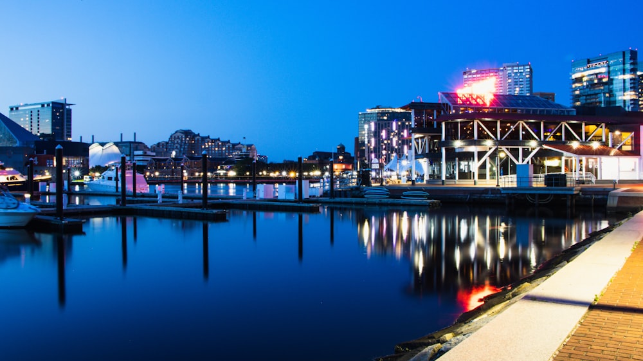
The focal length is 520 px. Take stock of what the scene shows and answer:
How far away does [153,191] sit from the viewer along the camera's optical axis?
79062mm

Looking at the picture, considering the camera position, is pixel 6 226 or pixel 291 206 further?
pixel 291 206

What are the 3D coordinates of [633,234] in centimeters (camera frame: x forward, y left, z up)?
(1711, -1033, -179)

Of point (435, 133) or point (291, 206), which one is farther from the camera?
point (435, 133)

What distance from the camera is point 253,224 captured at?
3469 centimetres

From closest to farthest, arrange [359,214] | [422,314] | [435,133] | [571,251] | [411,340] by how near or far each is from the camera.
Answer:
[411,340] → [422,314] → [571,251] → [359,214] → [435,133]

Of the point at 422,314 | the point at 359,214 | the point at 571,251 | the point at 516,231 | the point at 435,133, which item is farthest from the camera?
the point at 435,133

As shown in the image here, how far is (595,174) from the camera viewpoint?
5519cm

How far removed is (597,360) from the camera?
235 inches

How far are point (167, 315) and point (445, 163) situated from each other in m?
49.3

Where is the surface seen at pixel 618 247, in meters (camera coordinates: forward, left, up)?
(14.47, -8.32, -1.87)

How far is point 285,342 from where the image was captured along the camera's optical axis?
35.8 feet

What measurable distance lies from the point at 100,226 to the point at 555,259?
27.0 meters

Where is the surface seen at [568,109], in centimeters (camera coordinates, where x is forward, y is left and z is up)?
(6197, -2968, 849)

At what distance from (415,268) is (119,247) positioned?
1476 centimetres

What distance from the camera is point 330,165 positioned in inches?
2148

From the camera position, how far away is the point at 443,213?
1587 inches

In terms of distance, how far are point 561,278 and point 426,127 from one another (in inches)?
2078

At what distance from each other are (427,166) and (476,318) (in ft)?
166

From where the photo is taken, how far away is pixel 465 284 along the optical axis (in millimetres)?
15953

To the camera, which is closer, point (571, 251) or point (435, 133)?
point (571, 251)

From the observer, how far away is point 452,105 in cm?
6097

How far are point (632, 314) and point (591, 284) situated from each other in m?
2.10
